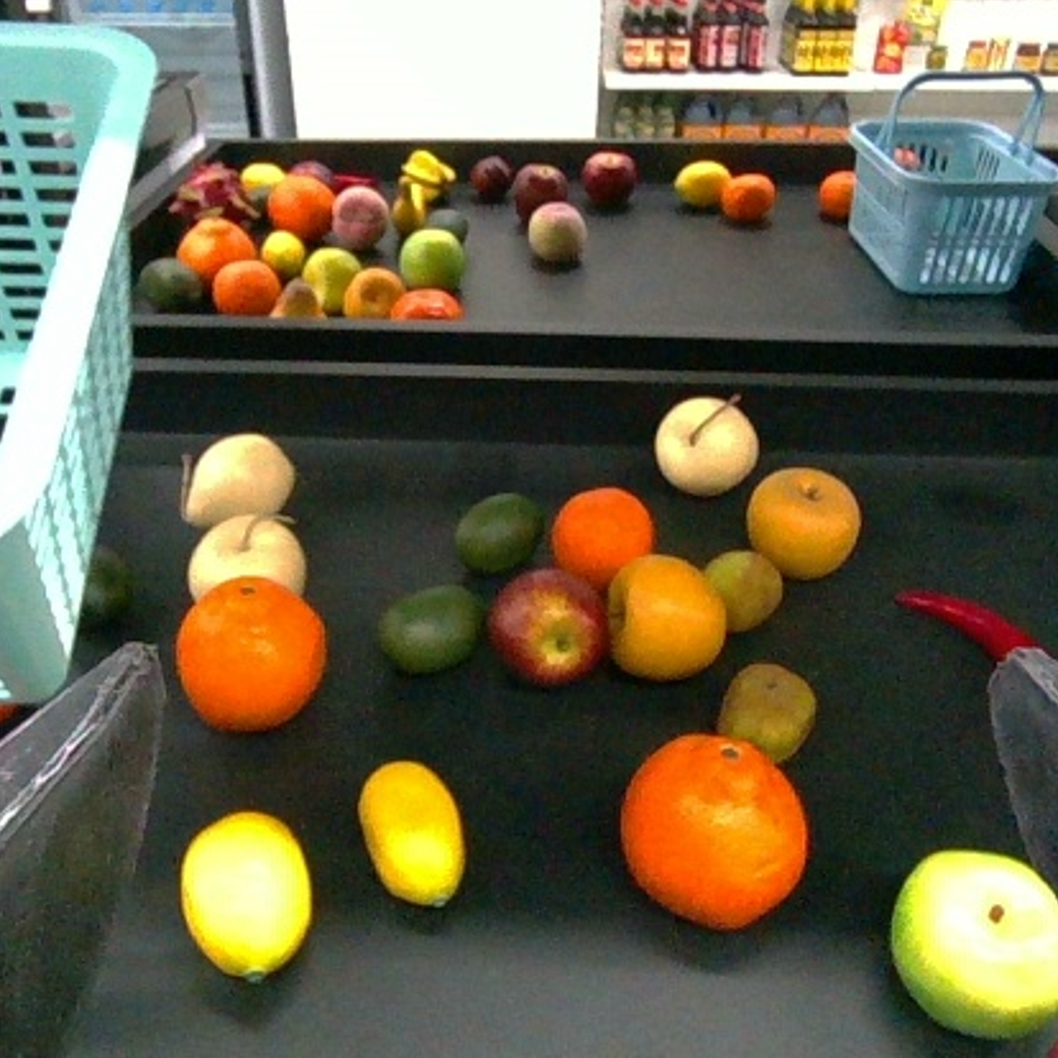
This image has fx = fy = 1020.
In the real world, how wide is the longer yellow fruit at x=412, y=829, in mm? 55
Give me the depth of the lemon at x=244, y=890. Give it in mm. 520
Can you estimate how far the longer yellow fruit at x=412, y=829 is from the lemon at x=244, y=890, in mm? 95
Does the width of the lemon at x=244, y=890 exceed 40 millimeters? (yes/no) yes
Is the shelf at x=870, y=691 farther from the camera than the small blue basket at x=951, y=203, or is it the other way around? small blue basket
